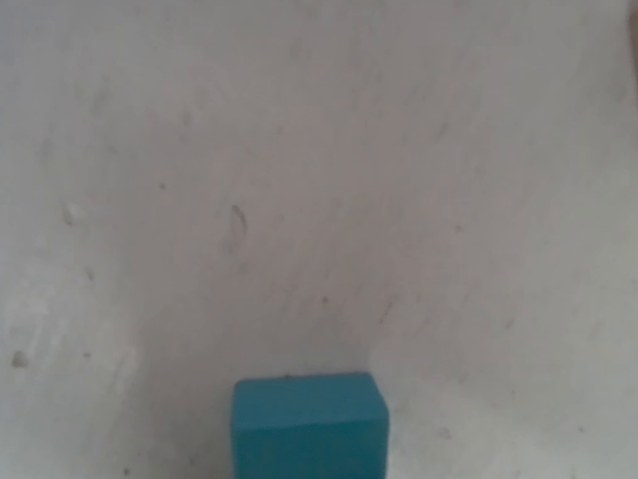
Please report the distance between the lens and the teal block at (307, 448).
~7 centimetres
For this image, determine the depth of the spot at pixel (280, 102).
~7 centimetres
